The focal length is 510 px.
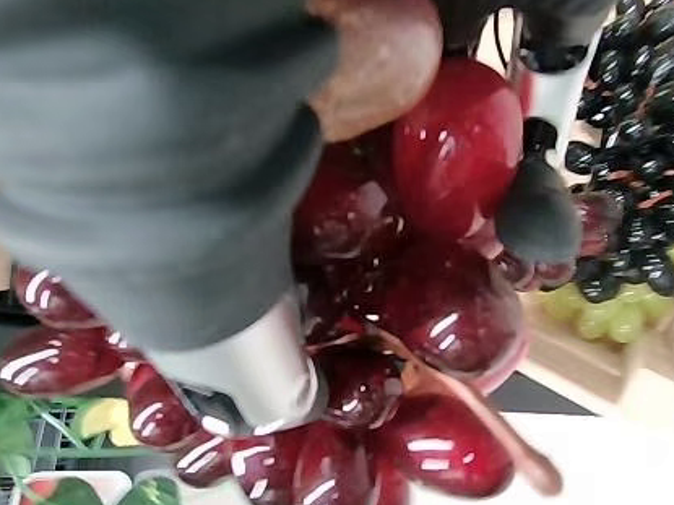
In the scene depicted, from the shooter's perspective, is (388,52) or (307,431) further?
(307,431)

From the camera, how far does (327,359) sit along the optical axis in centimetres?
10.5

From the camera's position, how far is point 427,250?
99mm

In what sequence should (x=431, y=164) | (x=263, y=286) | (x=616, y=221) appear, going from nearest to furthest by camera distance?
1. (x=263, y=286)
2. (x=431, y=164)
3. (x=616, y=221)

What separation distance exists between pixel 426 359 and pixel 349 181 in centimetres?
3.6

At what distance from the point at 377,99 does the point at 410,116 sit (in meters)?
0.02

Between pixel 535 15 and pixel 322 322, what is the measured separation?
68 millimetres

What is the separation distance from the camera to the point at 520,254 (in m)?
0.10

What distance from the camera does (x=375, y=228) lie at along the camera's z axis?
0.320 feet

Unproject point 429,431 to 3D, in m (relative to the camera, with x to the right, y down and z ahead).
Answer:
(0.019, 0.036, 0.101)

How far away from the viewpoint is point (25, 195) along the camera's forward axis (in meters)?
0.05

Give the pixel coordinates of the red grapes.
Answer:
(403, 281)

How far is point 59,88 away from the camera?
4.3cm

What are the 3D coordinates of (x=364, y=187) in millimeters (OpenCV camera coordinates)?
(5, -12, 95)

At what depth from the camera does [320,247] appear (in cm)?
9.4

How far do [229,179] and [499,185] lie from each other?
0.203 feet

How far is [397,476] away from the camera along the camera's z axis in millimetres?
107

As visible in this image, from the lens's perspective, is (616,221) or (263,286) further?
(616,221)
